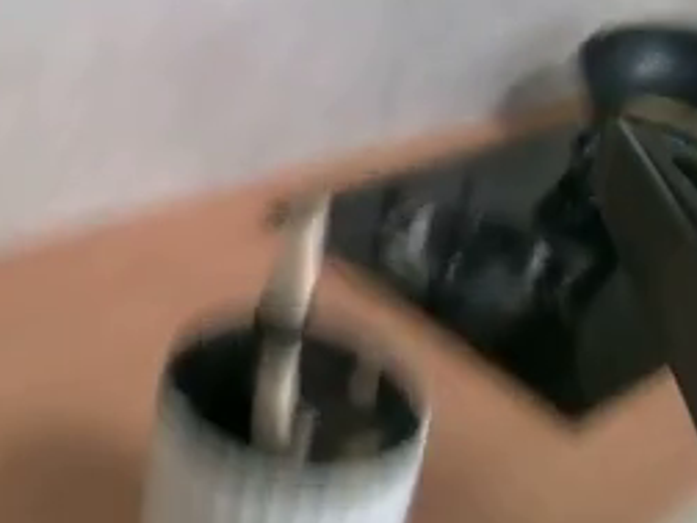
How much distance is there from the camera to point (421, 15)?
1.215 m

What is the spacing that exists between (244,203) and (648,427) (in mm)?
485

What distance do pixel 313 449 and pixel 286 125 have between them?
2.438ft

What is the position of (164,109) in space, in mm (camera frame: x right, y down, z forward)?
(-208, -173, 985)

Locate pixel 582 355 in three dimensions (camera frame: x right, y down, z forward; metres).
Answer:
(0.225, 0.090, 0.940)

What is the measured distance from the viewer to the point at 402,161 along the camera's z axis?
1.254m

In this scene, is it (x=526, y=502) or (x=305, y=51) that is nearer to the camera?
(x=526, y=502)

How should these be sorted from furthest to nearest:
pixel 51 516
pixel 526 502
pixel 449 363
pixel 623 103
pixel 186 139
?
1. pixel 623 103
2. pixel 186 139
3. pixel 449 363
4. pixel 526 502
5. pixel 51 516

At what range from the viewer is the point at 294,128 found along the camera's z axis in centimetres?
115.8

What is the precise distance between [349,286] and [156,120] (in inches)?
11.29

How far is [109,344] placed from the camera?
778mm

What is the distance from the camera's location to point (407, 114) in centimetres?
131.2

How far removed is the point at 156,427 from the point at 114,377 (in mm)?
310

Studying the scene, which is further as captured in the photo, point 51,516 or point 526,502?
point 526,502

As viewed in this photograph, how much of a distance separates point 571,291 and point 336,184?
0.311 metres

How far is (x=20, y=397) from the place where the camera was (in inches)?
27.41

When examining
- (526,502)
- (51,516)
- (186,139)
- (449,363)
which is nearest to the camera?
(51,516)

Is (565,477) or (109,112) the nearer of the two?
(565,477)

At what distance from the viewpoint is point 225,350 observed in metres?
0.490

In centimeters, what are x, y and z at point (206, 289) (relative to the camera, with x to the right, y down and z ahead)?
(-14.3, 2.6, 88.5)

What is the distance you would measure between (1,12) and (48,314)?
0.285m

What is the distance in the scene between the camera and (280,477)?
422 mm

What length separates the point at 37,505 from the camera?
610 mm
